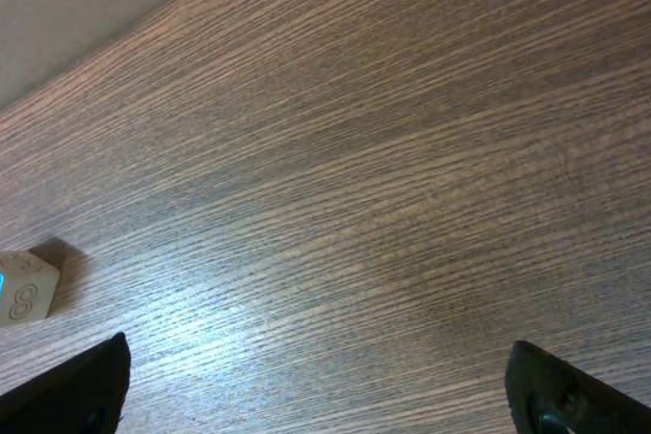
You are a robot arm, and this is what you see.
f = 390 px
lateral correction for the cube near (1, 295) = left
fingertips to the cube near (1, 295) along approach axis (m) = 0.073
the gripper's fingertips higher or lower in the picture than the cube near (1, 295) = lower
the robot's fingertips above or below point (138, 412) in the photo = above
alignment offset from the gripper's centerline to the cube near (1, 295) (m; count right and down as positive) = (-0.145, 0.036)
